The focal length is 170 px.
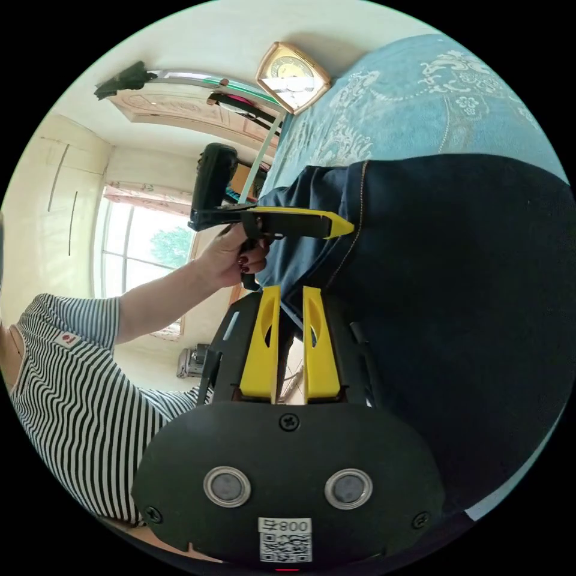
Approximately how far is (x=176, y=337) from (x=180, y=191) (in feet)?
11.069

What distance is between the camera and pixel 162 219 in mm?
2779

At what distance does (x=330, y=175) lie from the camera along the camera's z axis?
308 mm

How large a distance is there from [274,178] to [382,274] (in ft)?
2.931

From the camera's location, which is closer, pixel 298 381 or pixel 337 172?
pixel 337 172

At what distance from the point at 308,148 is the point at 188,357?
14.854 feet

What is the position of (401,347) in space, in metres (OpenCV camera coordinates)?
(0.115, 0.056, 0.148)

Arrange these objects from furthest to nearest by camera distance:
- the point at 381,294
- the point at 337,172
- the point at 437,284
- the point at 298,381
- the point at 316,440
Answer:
the point at 298,381
the point at 337,172
the point at 381,294
the point at 437,284
the point at 316,440

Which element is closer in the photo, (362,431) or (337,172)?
(362,431)

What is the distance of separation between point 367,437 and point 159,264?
4.555m

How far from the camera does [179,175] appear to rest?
239.4 centimetres

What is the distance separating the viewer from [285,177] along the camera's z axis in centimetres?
66.4

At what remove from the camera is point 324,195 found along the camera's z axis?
1.017 ft

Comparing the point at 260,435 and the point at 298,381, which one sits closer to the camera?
the point at 260,435

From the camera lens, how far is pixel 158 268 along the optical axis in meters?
3.282

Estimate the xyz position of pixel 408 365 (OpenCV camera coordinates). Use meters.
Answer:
(0.118, 0.073, 0.136)

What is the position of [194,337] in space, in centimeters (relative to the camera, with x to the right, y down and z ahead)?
(-248.4, 113.0, 382.8)

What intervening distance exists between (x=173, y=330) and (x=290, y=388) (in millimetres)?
3605

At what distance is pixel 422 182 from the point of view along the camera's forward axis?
141 millimetres

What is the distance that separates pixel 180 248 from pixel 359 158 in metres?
4.043

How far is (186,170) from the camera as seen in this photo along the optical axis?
239.8 cm

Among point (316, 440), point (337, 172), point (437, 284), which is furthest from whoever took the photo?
point (337, 172)

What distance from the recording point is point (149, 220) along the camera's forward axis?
2.679 meters
